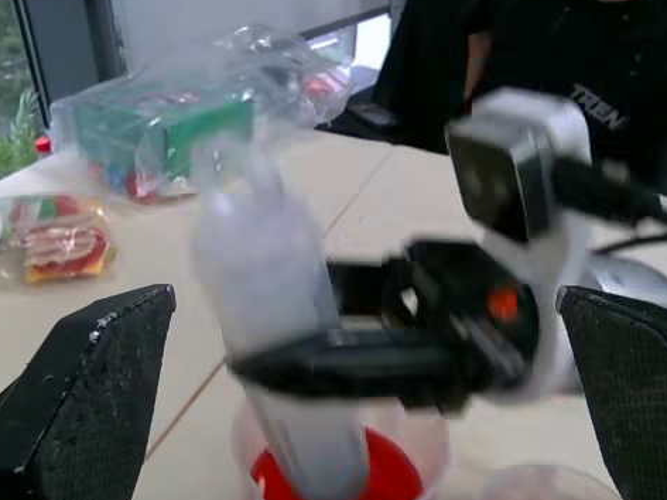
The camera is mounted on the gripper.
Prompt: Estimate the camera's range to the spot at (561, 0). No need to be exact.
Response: Around 0.90 m

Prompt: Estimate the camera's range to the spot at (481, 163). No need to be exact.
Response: Around 0.19 m

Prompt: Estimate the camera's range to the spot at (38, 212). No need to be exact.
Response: Around 0.50 m

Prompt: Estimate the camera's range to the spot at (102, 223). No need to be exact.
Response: Around 0.50 m

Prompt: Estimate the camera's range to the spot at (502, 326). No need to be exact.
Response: Around 0.18 m

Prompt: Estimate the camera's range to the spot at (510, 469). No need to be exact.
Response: Around 0.25 m

